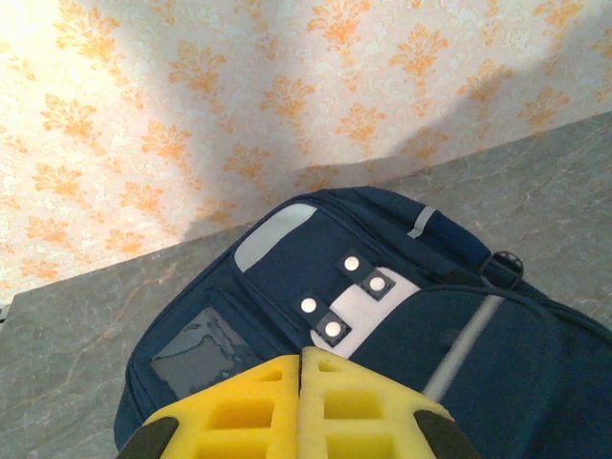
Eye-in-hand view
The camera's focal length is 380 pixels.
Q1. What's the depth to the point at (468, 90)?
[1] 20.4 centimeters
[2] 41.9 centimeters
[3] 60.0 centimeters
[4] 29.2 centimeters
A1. [2]

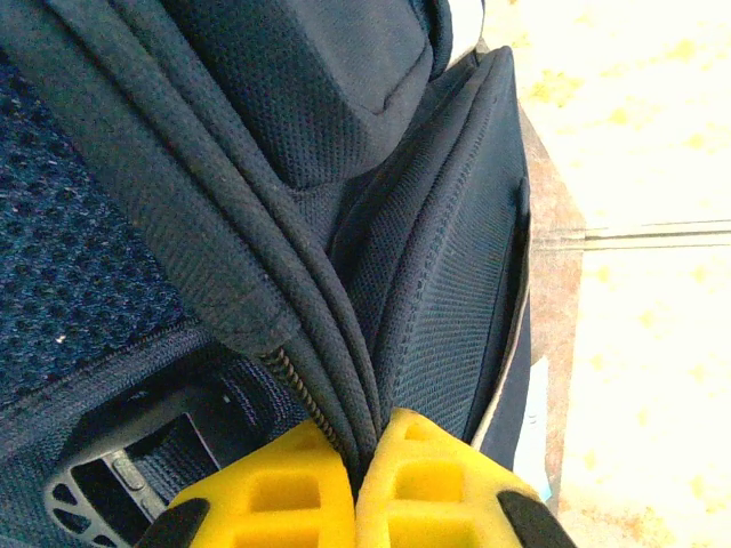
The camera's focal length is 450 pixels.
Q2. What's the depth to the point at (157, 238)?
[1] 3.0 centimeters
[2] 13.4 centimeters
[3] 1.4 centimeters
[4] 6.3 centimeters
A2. [4]

